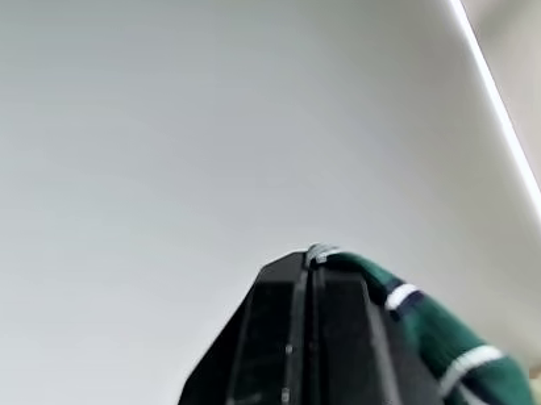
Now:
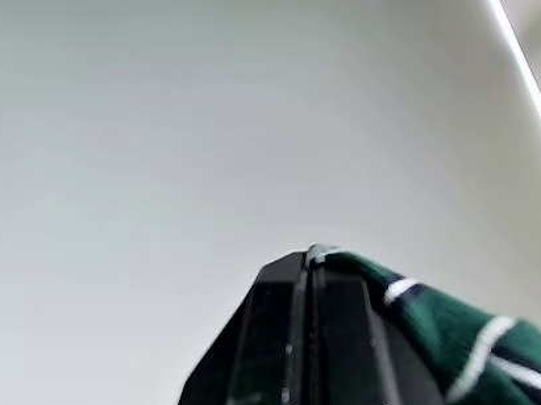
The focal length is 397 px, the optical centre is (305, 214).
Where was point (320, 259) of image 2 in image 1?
on the gripper
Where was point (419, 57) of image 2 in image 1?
[379, 47]
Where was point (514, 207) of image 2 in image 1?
[469, 194]
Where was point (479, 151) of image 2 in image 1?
[437, 141]
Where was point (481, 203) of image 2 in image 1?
[438, 191]
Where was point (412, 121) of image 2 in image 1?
[373, 112]
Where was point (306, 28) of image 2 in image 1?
[266, 16]
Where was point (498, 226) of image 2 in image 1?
[454, 214]
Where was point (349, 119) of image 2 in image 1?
[311, 109]
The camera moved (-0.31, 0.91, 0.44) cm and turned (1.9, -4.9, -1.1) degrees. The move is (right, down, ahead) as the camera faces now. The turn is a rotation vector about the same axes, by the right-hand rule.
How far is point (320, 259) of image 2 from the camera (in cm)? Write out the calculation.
Same point in image 1: it moves with the camera, so can't triangulate
Estimated depth ≈ 8.6 cm
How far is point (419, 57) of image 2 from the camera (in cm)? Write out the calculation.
Same point in image 1: (379, 47)
Lens distortion: small
With the camera's turn undone = (379, 47) rotated by (-1.9, 4.9, 1.1) degrees = (417, 61)
Shift in y = 61 − 57 = 4 px, too small to triangulate
Estimated depth ≈ 90.0 cm
